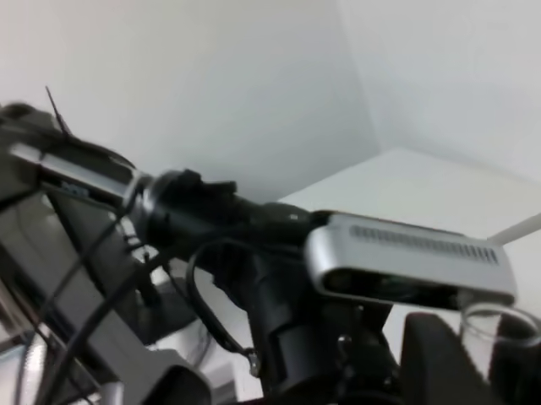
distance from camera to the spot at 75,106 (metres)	1.389
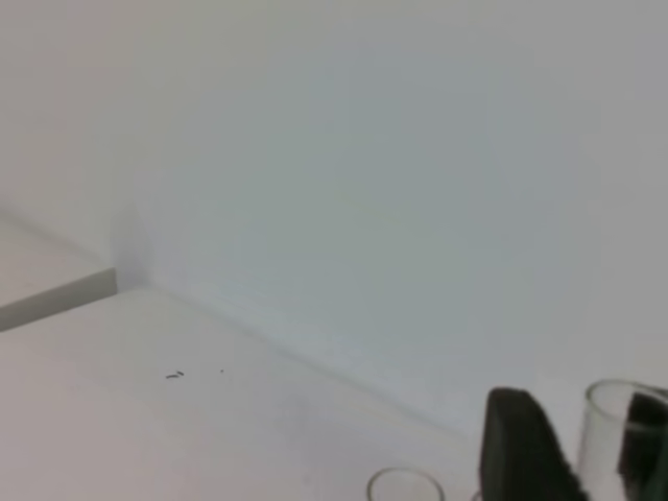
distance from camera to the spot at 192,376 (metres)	0.458
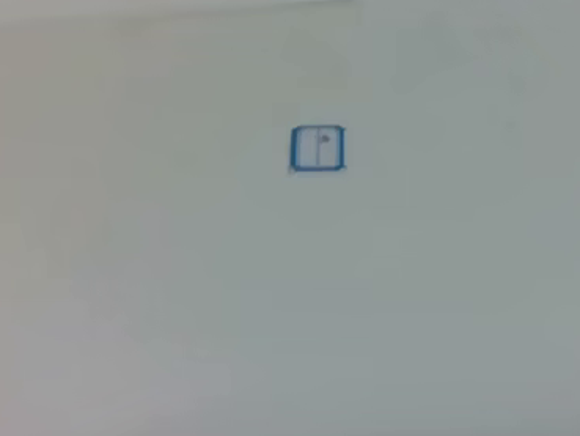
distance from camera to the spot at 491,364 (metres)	0.319
